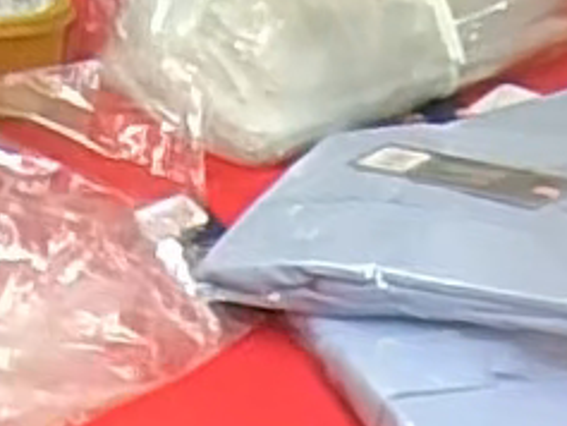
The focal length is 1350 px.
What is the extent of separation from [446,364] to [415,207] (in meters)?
0.11

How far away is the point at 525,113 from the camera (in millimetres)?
856

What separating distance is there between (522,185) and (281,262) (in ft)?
0.47

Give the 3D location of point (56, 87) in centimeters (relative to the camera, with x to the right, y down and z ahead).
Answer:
(-12.9, -7.2, 77.7)

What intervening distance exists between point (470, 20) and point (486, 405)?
369 mm

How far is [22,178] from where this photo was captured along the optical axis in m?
0.72

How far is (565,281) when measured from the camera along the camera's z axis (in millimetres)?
618

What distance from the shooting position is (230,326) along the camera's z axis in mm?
676

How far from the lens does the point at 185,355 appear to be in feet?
2.17

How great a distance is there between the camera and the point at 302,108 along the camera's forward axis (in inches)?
32.77

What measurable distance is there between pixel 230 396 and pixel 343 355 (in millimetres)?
56

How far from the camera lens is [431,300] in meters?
0.62

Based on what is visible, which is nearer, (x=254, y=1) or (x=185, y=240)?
(x=185, y=240)

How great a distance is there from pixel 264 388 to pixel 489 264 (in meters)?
0.12

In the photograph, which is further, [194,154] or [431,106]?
[431,106]

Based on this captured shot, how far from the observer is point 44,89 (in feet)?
2.57

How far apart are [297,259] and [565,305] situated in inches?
5.36

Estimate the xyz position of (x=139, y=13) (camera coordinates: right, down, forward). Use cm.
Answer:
(-9.4, -13.1, 88.7)

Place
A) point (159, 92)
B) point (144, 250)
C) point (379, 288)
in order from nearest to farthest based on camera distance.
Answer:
point (379, 288) → point (144, 250) → point (159, 92)

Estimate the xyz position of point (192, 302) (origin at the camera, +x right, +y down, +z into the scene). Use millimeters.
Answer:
(-45, 45, 684)

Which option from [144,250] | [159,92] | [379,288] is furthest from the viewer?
[159,92]

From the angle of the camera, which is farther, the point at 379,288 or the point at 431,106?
the point at 431,106

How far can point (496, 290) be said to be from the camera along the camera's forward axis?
2.023 feet
